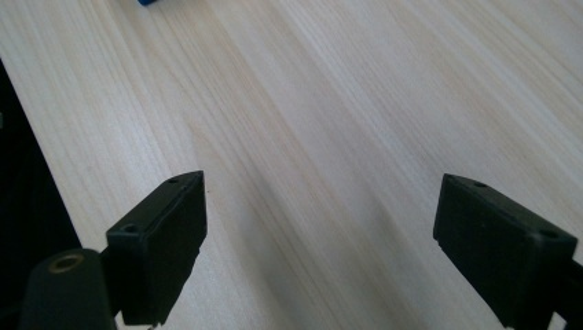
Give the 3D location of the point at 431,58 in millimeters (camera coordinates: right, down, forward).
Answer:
(67, -51, 142)

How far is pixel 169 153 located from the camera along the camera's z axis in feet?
0.46

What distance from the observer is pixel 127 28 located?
0.518 feet

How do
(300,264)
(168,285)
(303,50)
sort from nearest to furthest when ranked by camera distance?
(168,285) → (300,264) → (303,50)

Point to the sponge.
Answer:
(147, 2)

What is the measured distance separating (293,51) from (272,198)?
0.07 m

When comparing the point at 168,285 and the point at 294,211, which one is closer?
the point at 168,285

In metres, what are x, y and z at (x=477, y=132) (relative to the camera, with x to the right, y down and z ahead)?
(0.083, -0.014, 0.133)

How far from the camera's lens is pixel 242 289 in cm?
12.7

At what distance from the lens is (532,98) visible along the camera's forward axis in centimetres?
13.4

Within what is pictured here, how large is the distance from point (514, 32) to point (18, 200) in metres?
0.35

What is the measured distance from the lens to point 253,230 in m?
0.13

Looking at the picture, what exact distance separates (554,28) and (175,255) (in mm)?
188

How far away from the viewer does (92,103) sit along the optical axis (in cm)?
15.0

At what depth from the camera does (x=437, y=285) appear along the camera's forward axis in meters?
0.12

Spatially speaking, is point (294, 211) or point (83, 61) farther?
point (83, 61)

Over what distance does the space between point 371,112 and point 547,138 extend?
76 millimetres

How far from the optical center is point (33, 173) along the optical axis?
0.24 metres
